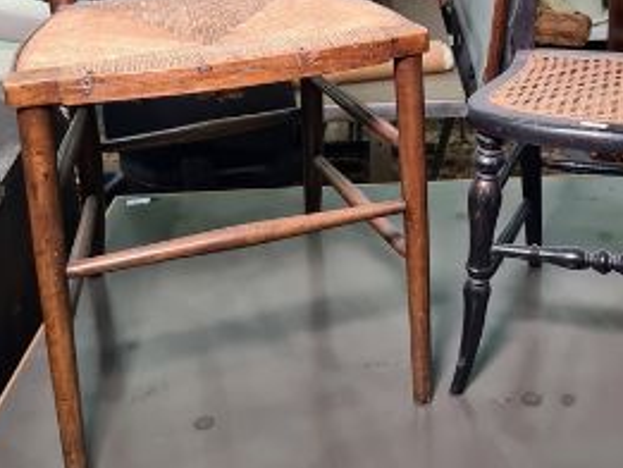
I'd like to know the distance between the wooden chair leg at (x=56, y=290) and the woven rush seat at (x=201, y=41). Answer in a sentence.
Between the wooden chair leg at (x=56, y=290) and the woven rush seat at (x=201, y=41), the distance is 0.27 m.
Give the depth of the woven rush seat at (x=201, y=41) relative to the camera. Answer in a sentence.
The distance between the lens and the woven rush seat at (x=201, y=41) is 1.21 m.
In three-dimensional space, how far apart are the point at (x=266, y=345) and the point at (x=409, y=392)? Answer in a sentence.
In the real scene, the point at (x=266, y=345) and the point at (x=409, y=392) are separated by 0.19 m, point to point.
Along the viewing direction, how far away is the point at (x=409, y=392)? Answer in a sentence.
The estimated depth of the point at (x=409, y=392) from the camera is 1.31 m.
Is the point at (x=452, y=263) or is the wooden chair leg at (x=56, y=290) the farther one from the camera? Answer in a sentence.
Of the point at (x=452, y=263) and the wooden chair leg at (x=56, y=290), the one farther from the camera is the point at (x=452, y=263).
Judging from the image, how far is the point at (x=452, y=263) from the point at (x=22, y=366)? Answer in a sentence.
From the point at (x=452, y=263) to the point at (x=22, y=366) it is 0.53 m.
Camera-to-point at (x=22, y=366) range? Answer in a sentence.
Along the camera's viewing axis, the point at (x=22, y=366) is 1.38 m out.
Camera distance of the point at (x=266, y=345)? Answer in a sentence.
Measured from the camera, the point at (x=266, y=345) is 1.40 m away.
